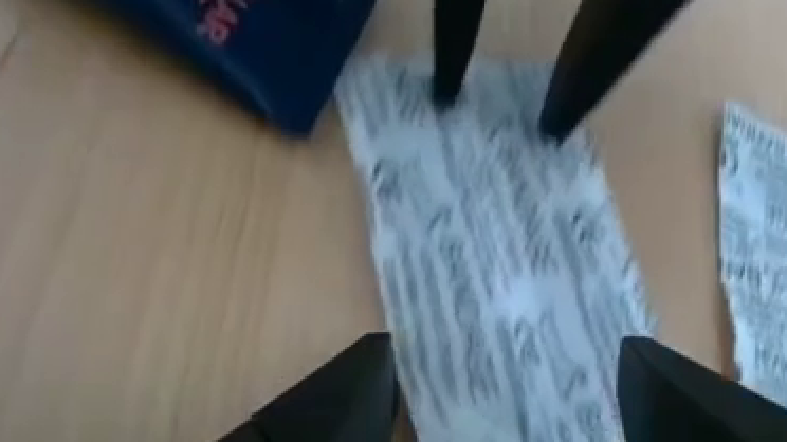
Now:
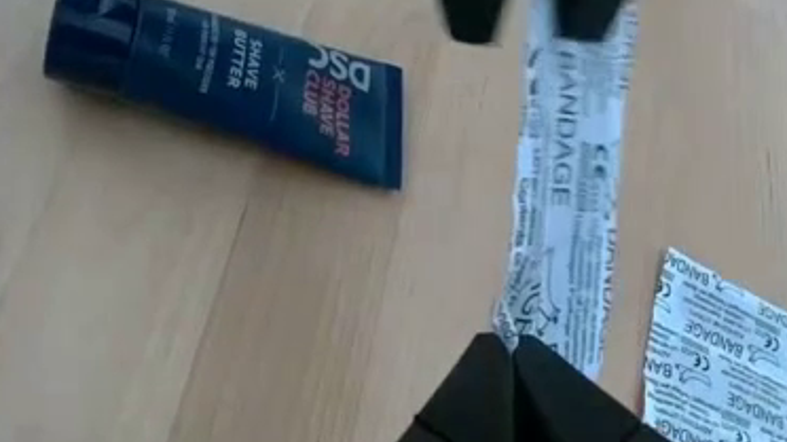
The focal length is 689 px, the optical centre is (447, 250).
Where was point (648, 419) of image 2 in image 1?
[747, 352]
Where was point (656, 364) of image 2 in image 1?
[737, 268]
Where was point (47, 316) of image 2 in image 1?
out of view
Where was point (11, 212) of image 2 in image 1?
out of view
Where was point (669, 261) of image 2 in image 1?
[729, 121]
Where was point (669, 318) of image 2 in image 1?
[742, 202]
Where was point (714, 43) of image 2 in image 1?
out of view
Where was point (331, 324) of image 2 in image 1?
[190, 213]
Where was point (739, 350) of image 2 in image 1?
out of view
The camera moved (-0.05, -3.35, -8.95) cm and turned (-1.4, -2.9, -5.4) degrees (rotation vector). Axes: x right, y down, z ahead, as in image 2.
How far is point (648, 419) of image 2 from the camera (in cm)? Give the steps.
Same point in image 1: (747, 352)
Lens distortion: small
With the camera's turn undone = (747, 352) rotated by (1.4, 2.9, 5.4) degrees = (778, 367)
Parallax in x = 778 - 648 = 130 px
Pixels from centre = 778 - 447 = 331 px
Depth = (focal length · move right - pixels from centre · move ahead) / parallax = (689 · (-0.05) - 331 · (-8.95)) / 130 = (-34.45 - (-2962.45)) / 130 = 2928 / 130 = 22.5 cm
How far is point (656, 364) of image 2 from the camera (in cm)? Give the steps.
Same point in image 1: (737, 268)
Lens distortion: small
With the camera's turn undone = (737, 268) rotated by (1.4, 2.9, 5.4) degrees = (776, 281)
Parallax in x = 776 - 656 = 120 px
Pixels from centre = 776 - 447 = 329 px
Depth = (focal length · move right - pixels from centre · move ahead) / parallax = (689 · (-0.05) - 329 · (-8.95)) / 120 = (-34.45 - (-2944.55)) / 120 = 2910.1 / 120 = 24.3 cm
